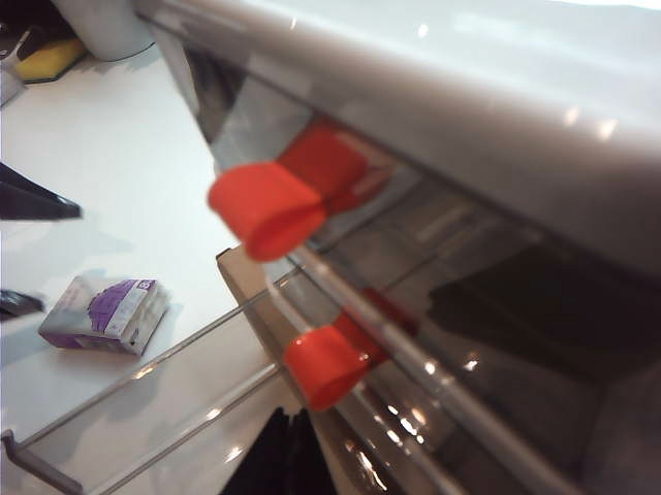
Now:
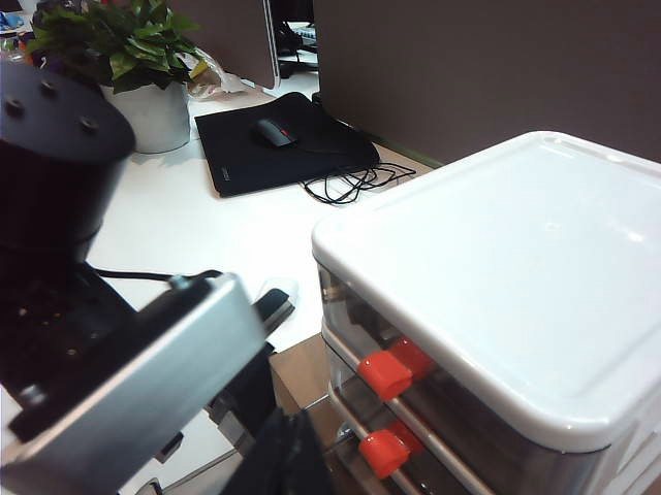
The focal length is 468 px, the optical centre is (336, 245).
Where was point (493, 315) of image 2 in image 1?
out of view
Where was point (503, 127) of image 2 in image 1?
out of view
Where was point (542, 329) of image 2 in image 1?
out of view
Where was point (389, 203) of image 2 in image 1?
out of view
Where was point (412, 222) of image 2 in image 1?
out of view
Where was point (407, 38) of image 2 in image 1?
out of view
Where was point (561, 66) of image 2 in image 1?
out of view
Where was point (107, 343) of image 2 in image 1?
on the gripper
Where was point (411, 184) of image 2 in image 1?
out of view
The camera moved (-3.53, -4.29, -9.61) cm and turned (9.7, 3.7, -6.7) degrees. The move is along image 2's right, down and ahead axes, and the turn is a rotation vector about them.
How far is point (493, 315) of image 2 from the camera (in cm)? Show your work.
Same point in image 1: out of view, so can't triangulate
Depth by eye ≈ 15.4 cm
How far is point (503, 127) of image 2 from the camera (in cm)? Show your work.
Same point in image 1: out of view, so can't triangulate
Depth by eye ≈ 64.3 cm
